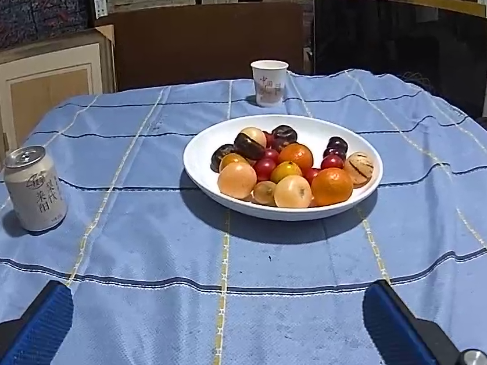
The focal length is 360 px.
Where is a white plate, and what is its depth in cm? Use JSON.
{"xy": [314, 131], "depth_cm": 53.2}
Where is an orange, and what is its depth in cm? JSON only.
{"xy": [333, 186], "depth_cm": 36.3}
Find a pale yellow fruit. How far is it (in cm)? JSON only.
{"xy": [239, 178], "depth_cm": 39.4}
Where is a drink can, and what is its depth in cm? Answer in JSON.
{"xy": [29, 173], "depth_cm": 35.6}
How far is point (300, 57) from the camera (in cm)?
146.8
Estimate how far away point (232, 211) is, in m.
0.412
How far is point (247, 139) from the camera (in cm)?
44.4
